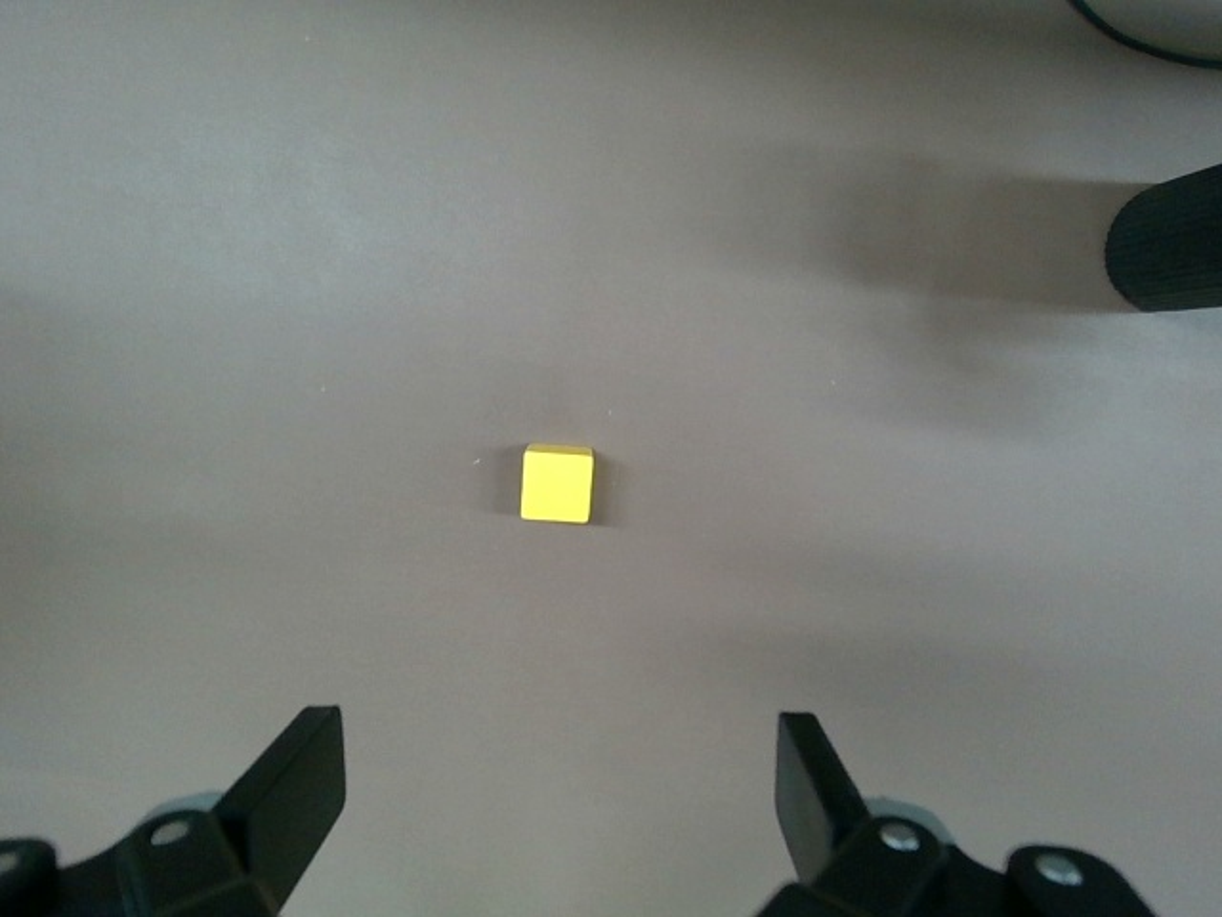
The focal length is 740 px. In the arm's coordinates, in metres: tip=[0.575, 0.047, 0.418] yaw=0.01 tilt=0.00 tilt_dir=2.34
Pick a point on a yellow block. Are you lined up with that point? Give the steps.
Yellow block: pixel (558, 472)
Going straight down, the gripper lands at: (597, 476)
Gap right in the image ≈ -0.027 m
Gap up in the image ≈ 0.009 m
Image right, in the arm's axes = (cos(yaw), sin(yaw)) = (cos(0.01), sin(0.01)) = (1.000, 0.010)
Image up, in the arm's axes = (-sin(yaw), cos(yaw)) = (-0.010, 1.000)
Move = gap right × image right + gap up × image up = -0.027 × (1.000, 0.010) + 0.009 × (-0.010, 1.000) = (-0.027, 0.009) m
Goal = tip + move = (0.575, 0.047) + (-0.027, 0.009) = (0.548, 0.056) m
Distance to move = √((-0.027)² + 0.009²) = 0.028 m
Lined up (within 0.02 m)? 0.028 ≥ 0.02, so no
